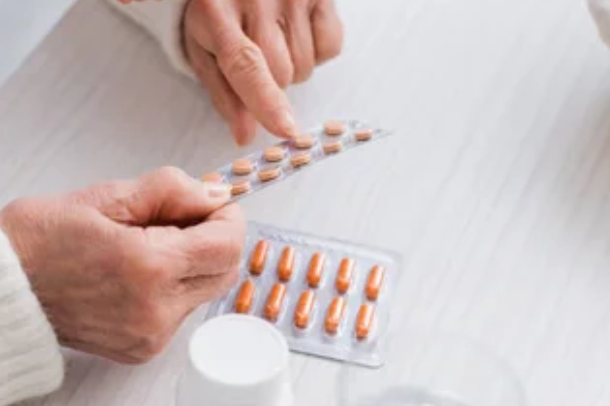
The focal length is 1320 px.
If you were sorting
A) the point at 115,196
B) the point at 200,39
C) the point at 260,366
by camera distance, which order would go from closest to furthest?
the point at 260,366 < the point at 115,196 < the point at 200,39

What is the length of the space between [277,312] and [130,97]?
186mm

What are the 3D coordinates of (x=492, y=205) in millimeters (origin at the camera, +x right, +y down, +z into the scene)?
(104, 1, 746)

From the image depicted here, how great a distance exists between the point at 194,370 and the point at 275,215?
18 cm

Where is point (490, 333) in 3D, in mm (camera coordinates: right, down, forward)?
(95, 67, 688)

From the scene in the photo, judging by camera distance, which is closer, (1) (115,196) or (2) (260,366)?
(2) (260,366)

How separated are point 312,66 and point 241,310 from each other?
0.18 meters

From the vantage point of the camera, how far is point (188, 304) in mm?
657

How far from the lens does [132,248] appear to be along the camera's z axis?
25.2 inches

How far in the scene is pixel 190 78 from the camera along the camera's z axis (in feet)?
2.64

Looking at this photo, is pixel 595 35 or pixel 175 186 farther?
pixel 595 35

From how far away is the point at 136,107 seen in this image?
2.57ft

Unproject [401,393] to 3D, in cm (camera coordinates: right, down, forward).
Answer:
(4, 9, 61)

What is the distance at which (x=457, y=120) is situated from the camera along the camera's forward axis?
2.58 ft

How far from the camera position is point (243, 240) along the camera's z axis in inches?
26.3

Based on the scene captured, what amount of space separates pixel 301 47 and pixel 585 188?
0.60ft

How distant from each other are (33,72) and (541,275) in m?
0.32

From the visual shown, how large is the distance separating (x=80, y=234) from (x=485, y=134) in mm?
262

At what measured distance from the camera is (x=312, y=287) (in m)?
0.69

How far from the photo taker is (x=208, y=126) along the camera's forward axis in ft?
2.56

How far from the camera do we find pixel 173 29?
0.79 meters

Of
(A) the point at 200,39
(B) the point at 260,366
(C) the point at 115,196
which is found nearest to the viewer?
(B) the point at 260,366

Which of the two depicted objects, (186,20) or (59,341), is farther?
(186,20)
